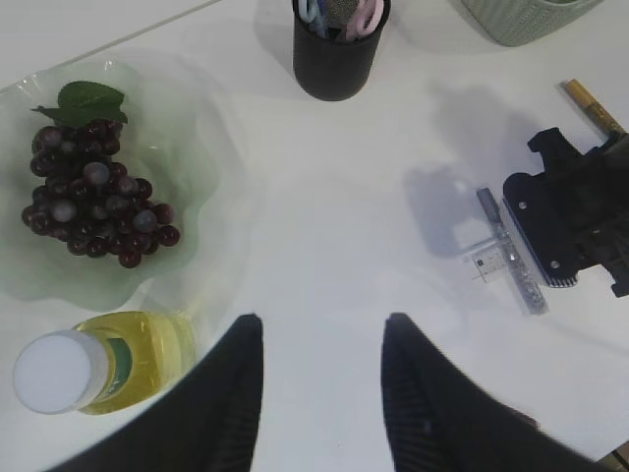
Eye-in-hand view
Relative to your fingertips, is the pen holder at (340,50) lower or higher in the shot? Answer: higher
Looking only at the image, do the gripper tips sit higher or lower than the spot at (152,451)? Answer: higher
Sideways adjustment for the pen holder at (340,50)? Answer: 1.7 centimeters to the right
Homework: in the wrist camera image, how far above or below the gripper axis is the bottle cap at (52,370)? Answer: 8.2 centimeters down
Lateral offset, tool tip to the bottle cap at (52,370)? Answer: 13.1 centimeters to the left
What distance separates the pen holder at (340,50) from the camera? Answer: 41.1 centimeters
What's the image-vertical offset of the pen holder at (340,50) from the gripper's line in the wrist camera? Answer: 5.9 centimeters up
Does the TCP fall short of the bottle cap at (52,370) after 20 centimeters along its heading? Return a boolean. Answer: false
